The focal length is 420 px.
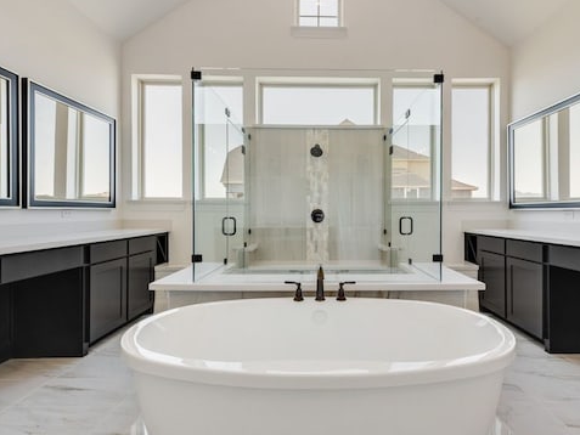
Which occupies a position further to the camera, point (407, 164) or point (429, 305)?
point (407, 164)

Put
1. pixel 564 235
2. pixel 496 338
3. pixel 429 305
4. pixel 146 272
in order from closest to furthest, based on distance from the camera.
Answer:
pixel 496 338 < pixel 429 305 < pixel 564 235 < pixel 146 272

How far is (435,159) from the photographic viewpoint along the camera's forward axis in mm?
3002

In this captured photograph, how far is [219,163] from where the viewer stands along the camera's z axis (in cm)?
332

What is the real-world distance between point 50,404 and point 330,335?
1.54 m

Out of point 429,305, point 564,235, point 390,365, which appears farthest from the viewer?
point 564,235

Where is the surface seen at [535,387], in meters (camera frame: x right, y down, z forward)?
(1.45, 1.00, 2.37)

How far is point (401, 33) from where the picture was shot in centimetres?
438

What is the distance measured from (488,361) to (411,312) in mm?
818

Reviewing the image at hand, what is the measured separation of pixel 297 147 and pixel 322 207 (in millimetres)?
634

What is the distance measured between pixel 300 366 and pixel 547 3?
12.2ft

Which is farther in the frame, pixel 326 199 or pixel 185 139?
pixel 185 139

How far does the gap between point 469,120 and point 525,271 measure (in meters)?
2.07

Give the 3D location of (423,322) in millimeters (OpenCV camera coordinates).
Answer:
(687, 538, 2104)

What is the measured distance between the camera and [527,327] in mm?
3203

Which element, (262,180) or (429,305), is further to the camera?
(262,180)

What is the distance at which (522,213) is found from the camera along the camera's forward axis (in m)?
4.13

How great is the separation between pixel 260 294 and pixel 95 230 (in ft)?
7.47

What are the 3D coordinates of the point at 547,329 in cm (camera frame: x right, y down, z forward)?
(189, 82, 294)

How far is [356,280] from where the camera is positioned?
255cm

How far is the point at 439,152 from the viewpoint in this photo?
2.98m

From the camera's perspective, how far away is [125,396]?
2417 millimetres

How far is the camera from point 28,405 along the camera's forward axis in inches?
91.6
